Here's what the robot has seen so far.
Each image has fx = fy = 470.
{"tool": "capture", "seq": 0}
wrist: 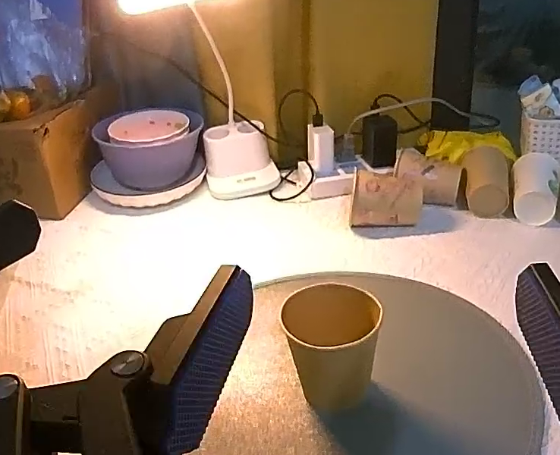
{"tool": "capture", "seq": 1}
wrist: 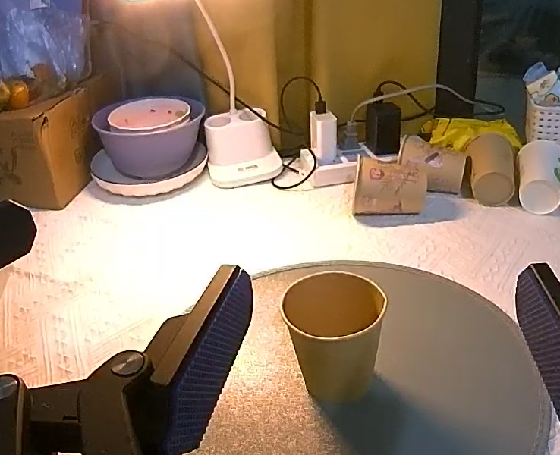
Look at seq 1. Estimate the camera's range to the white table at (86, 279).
The white table at (86, 279) sits 0.471 m from the camera.
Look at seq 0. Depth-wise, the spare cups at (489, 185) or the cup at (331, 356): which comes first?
Of the spare cups at (489, 185) and the cup at (331, 356), the shallower in depth is the cup.
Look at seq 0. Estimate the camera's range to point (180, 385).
Point (180, 385) lies at roughly 0.082 m from the camera.
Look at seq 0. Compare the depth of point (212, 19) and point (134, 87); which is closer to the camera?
Of point (212, 19) and point (134, 87), nearest the camera position is point (212, 19).
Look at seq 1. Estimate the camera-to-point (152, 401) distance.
Point (152, 401) sits 0.080 m from the camera.
